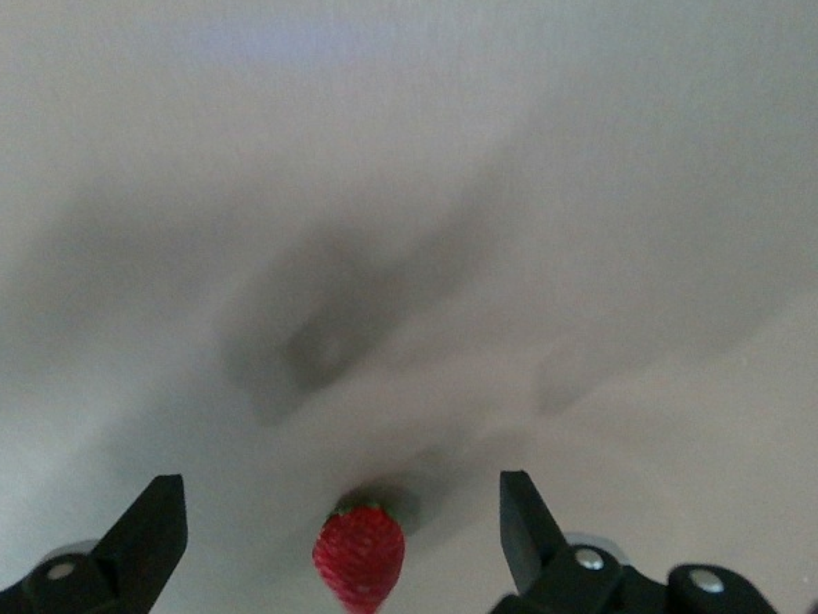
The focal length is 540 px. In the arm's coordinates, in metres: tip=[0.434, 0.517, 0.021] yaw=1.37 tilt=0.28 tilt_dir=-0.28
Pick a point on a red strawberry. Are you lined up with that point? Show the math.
Red strawberry: at (358, 548)
Spot straight below the gripper: (348, 431)
Gap right in the image ≈ 0.003 m
Gap up in the image ≈ -0.035 m
Image right, in the arm's axes = (cos(yaw), sin(yaw)) = (cos(1.37), sin(1.37)) = (0.199, 0.980)
Image up, in the arm's axes = (-sin(yaw), cos(yaw)) = (-0.980, 0.199)
Move = gap right * image right + gap up * image up = 0.003 * (0.199, 0.980) + (-0.035) * (-0.980, 0.199) = (0.035, -0.004) m
New position = tip + move = (0.434, 0.517) + (0.035, -0.004) = (0.469, 0.513) m
Length of the move = sqrt(0.035^2 + (-0.004)^2) = 0.035 m
Lined up (within 0.02 m)? 0.035 >= 0.02, so no
